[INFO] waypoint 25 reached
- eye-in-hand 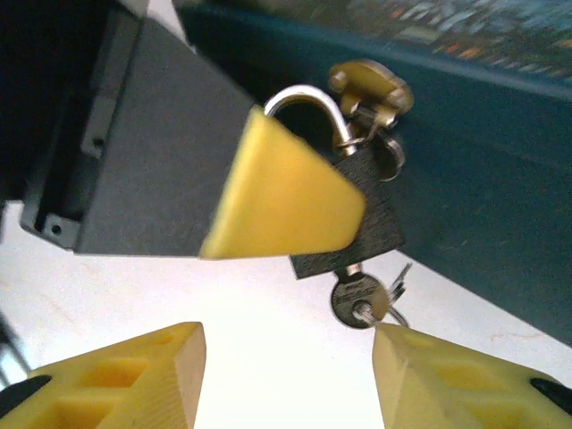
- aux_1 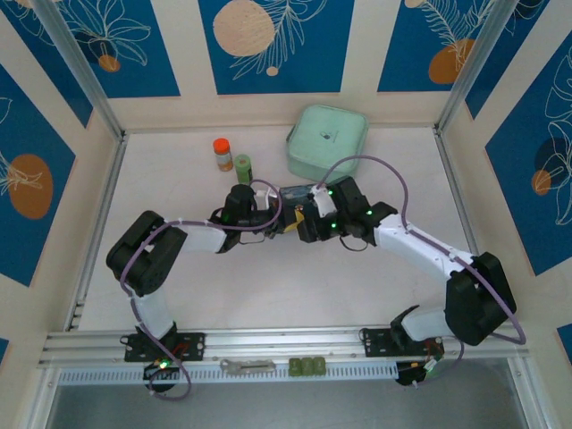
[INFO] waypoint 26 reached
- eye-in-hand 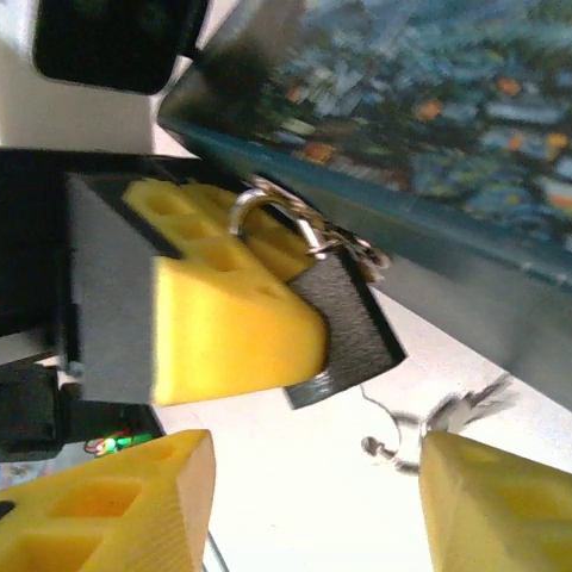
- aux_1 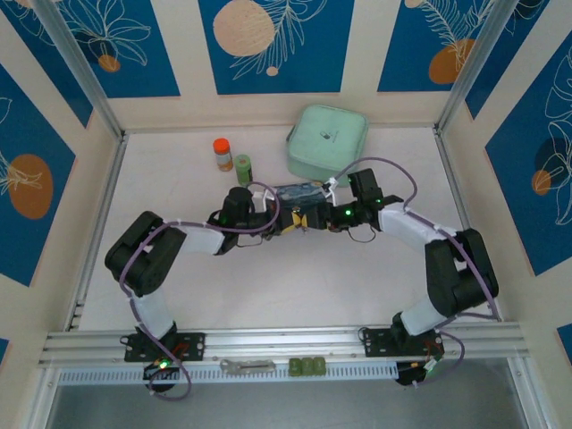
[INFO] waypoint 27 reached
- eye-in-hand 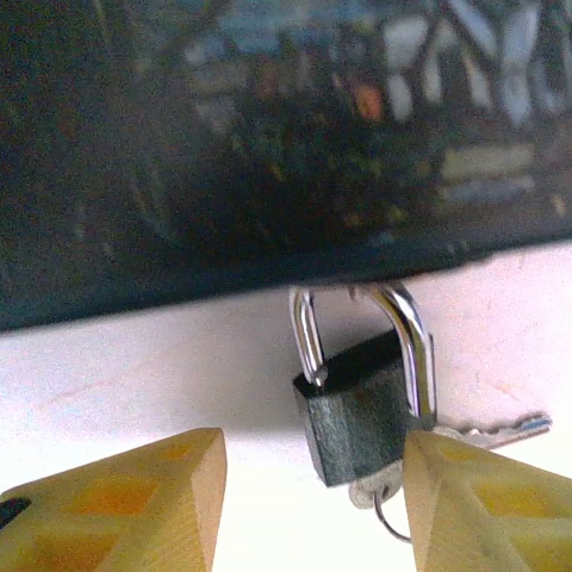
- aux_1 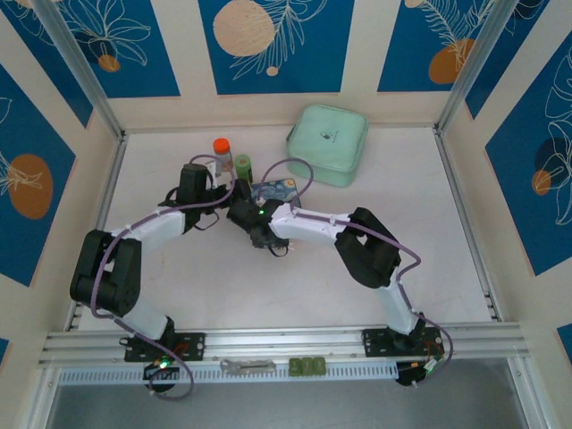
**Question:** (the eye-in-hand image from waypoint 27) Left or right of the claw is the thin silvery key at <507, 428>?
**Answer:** right

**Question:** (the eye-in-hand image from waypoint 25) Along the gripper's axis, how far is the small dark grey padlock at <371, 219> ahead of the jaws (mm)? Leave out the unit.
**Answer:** 17

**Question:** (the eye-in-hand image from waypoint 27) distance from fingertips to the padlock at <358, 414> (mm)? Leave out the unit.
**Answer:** 15

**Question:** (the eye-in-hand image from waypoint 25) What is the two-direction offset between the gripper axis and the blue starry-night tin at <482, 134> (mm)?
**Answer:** right: 43 / up: 53

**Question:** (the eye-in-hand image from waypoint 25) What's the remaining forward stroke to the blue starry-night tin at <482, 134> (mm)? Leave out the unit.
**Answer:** 9

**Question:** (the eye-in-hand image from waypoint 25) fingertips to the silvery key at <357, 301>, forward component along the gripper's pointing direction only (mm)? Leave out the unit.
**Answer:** 11

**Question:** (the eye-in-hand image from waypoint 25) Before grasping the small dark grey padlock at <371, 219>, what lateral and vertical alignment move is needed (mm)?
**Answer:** right: 22 / up: 28

